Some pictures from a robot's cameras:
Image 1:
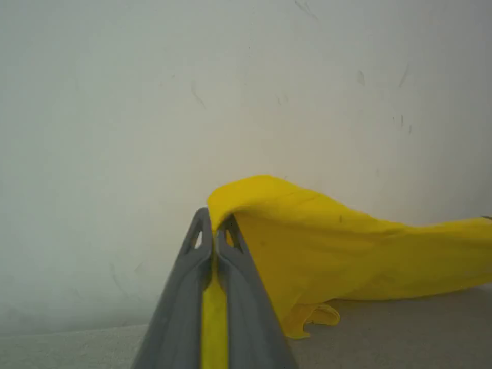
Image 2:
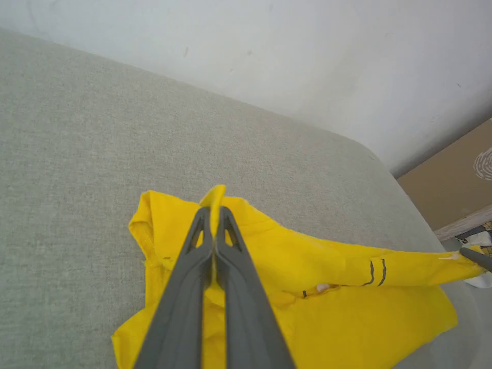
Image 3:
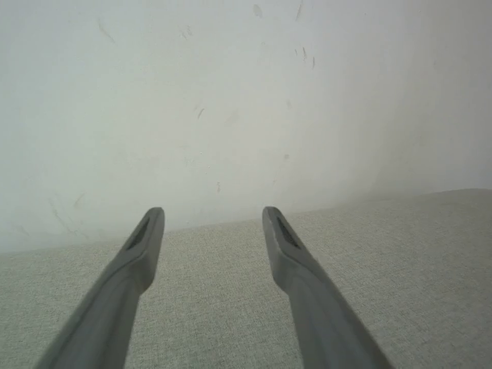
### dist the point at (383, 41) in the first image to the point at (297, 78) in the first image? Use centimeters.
10.8 centimetres

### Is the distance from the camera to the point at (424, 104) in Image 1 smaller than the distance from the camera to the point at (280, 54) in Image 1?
no

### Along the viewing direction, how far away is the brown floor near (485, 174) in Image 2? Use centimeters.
76.4 centimetres

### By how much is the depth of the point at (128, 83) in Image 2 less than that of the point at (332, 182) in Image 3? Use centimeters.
21.7 centimetres

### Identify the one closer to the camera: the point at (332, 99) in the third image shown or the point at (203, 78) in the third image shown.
the point at (203, 78) in the third image shown

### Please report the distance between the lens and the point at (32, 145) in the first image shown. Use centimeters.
26.5 centimetres

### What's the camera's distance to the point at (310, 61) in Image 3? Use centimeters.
40.1 centimetres

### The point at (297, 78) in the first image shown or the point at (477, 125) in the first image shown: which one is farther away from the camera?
the point at (477, 125) in the first image shown

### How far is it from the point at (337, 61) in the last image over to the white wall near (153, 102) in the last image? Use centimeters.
30.0 centimetres

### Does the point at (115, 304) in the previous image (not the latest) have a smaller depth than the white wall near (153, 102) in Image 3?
yes

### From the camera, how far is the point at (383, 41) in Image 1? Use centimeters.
29.9 centimetres

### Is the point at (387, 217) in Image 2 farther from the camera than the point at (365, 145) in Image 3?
no

